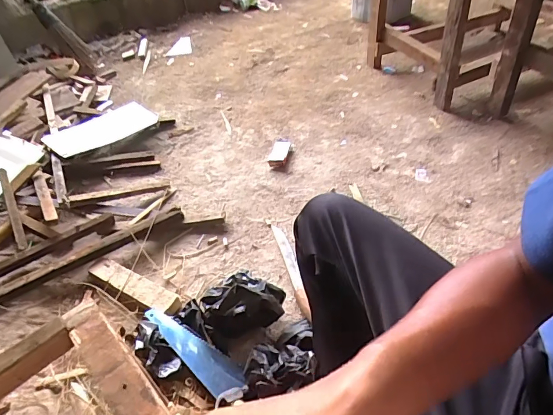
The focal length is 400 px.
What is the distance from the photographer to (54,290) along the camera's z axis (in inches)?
38.59

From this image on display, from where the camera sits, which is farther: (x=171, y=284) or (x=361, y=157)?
(x=361, y=157)

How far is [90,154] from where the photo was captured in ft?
4.356

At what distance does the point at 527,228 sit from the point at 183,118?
53.59 inches

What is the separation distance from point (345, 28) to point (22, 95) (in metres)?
1.546

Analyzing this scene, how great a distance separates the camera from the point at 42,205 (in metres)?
1.085

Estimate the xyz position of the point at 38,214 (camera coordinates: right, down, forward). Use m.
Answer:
(-0.657, 0.018, 1.102)

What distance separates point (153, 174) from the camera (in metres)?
1.299

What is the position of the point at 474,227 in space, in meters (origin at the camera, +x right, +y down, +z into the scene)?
(0.523, 0.053, 1.051)

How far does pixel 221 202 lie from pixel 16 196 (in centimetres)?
56.4

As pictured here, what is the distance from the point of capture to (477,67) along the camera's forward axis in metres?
1.411

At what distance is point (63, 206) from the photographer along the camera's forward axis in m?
1.112

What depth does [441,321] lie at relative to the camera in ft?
1.015

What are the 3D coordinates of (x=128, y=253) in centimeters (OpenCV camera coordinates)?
(-38.9, 12.1, 104.8)

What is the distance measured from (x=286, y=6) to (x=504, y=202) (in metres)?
1.845

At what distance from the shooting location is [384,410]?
0.257m

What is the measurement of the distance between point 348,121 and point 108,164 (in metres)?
0.838

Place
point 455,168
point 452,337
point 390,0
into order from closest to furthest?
point 452,337 < point 455,168 < point 390,0

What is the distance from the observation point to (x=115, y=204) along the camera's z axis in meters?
1.183

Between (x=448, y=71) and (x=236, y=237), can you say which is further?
(x=448, y=71)

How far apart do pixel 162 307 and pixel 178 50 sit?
1541 mm

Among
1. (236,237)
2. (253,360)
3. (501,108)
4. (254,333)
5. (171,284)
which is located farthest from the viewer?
(501,108)

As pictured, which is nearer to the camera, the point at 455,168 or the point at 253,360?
the point at 253,360
